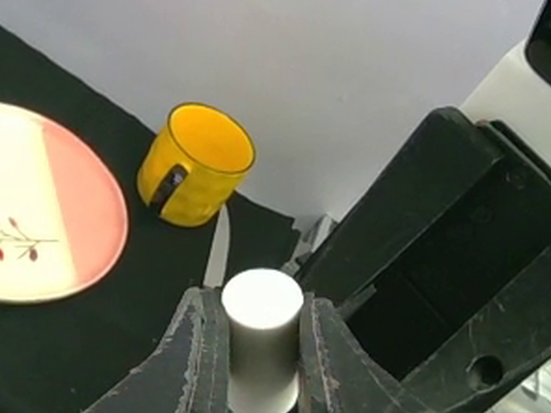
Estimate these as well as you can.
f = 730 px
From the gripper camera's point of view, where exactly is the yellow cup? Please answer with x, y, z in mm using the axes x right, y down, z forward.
(-71, -62, 661)
